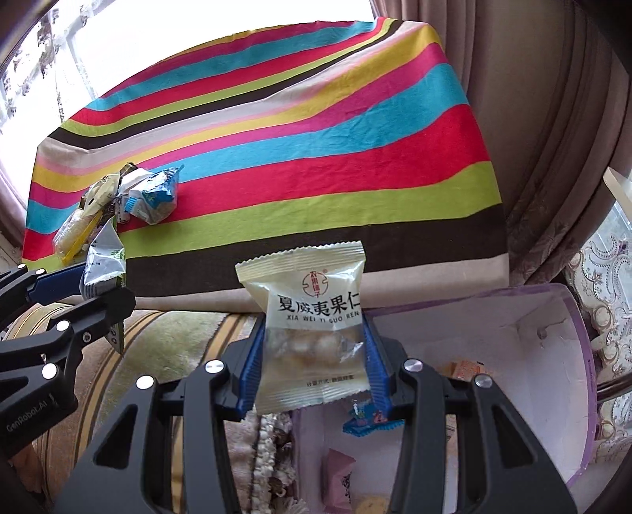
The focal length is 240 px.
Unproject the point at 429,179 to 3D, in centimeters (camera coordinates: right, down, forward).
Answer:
(11.5, -8.1, 21.6)

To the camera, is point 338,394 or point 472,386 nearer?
point 472,386

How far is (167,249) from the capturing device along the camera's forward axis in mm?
205

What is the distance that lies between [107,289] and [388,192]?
9.06 inches

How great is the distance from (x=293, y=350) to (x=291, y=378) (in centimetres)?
1.3

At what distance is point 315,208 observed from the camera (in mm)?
213

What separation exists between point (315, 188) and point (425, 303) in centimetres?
14.5

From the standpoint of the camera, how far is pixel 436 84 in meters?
0.195

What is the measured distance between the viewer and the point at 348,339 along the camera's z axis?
0.337ft

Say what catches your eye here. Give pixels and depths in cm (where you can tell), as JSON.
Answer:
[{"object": "cream macadamia nut packet", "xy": [311, 320], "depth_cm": 10.7}, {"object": "lilac box", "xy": [572, 356]}]

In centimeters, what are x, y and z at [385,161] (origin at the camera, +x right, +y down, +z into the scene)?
(7.6, -10.6, 23.9)

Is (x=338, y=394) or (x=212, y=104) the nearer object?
(x=338, y=394)

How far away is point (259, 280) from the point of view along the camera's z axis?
11.5 centimetres

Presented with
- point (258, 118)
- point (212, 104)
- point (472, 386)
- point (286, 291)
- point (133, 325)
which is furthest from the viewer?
point (212, 104)

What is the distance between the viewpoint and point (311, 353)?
10.0 cm

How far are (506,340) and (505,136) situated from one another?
0.566m

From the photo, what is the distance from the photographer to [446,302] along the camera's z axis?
18.5 cm

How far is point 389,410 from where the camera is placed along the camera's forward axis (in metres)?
0.063
